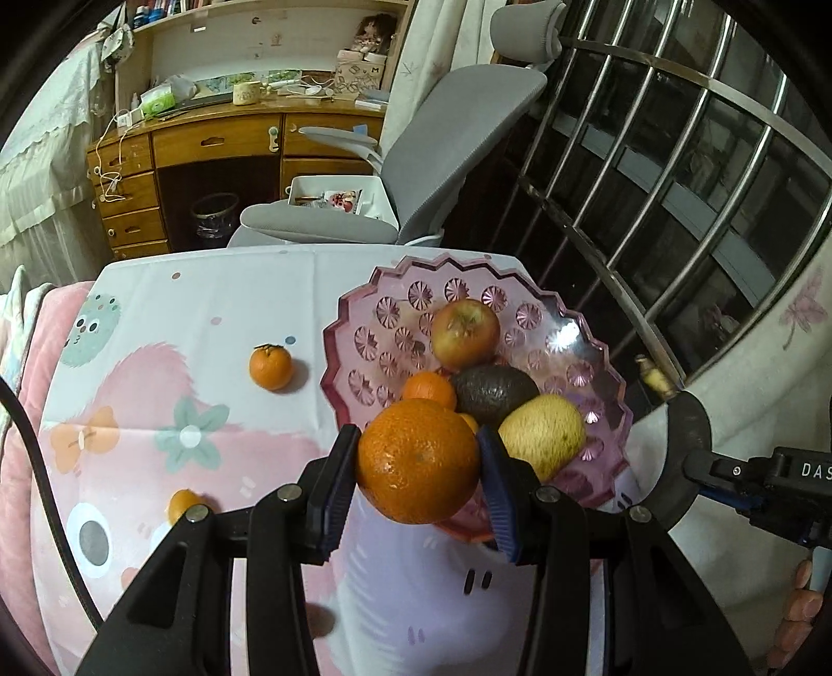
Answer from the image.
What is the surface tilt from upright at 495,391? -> 64 degrees
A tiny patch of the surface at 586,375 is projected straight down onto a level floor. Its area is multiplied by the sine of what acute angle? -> 39 degrees
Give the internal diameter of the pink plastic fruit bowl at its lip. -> 258 mm
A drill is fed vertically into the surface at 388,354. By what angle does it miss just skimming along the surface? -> 50 degrees
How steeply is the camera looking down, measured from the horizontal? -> 48 degrees
